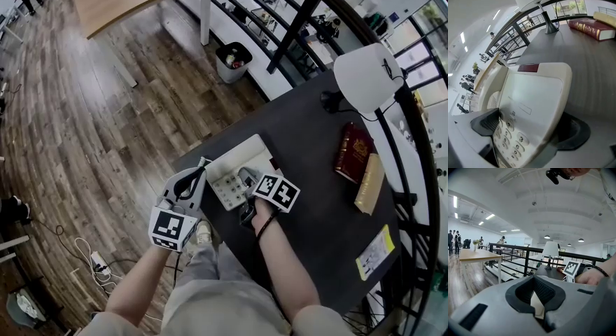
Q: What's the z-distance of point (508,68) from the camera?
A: 10.2 centimetres.
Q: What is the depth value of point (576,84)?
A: 10.1 centimetres.
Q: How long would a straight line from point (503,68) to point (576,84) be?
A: 15.0 centimetres.
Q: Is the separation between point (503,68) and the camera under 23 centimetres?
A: Yes.
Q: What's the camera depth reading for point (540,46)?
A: 23.5 centimetres.
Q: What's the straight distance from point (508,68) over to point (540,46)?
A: 21.9 centimetres.
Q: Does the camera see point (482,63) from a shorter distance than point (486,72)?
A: No.
